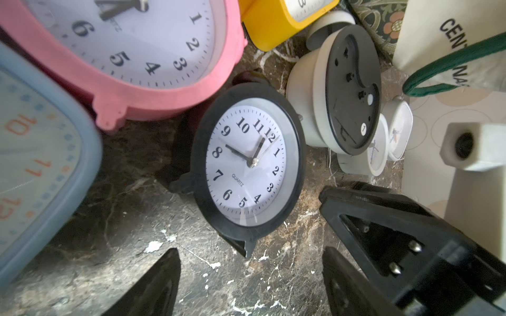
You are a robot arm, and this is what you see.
> How distant is the black-rimmed alarm clock @ [252, 161] from the gripper fingertips? (in millimetres)
63
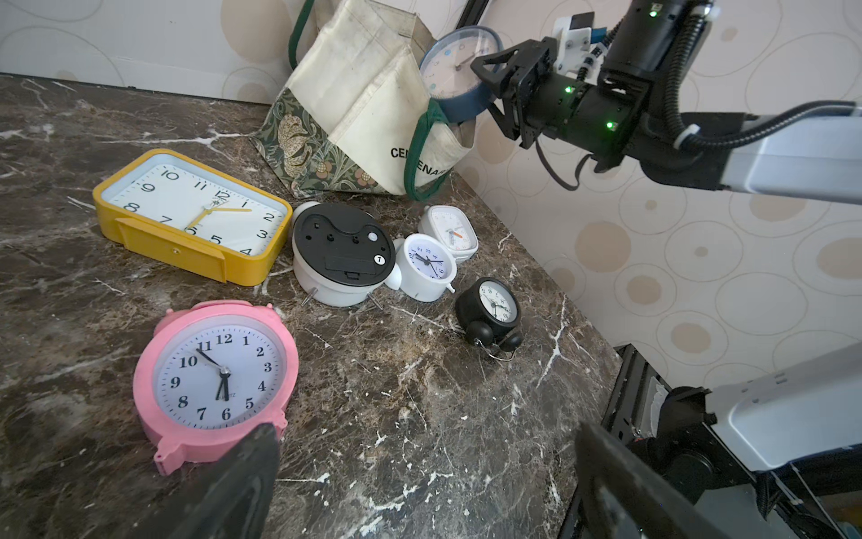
> How distant is the canvas bag @ [373, 93] from the gripper fingertips? (in millimetres)
389
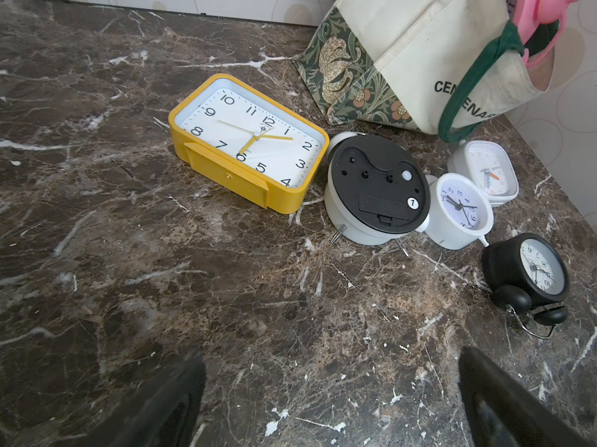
> How distant is the yellow rectangular clock @ [245, 146] from the gripper fingertips? (in millimetres)
228
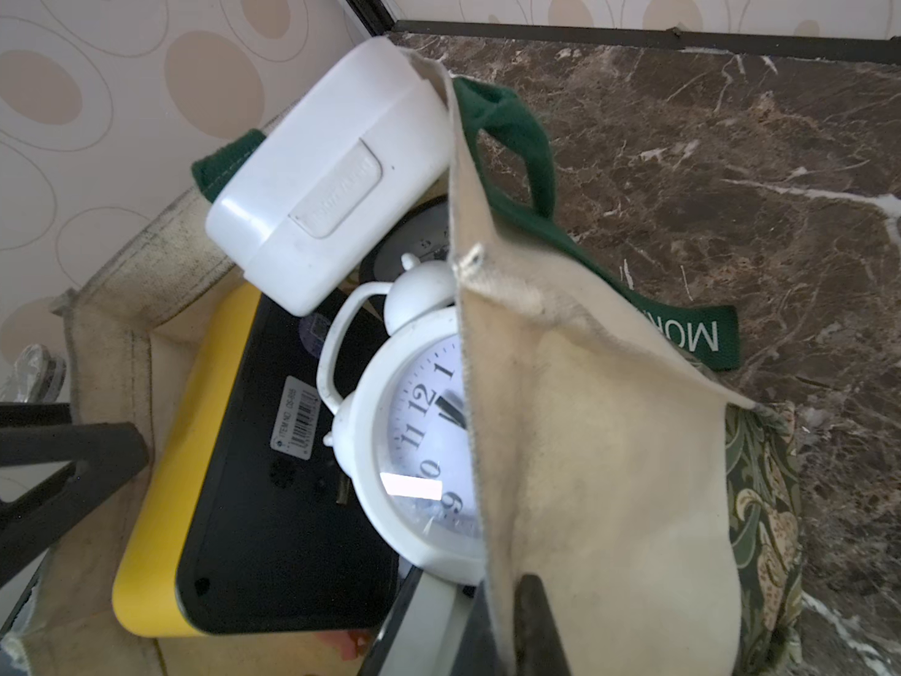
> How distant is the yellow-and-black clock @ [178, 484] from the gripper fingertips? (in millimetres)
129
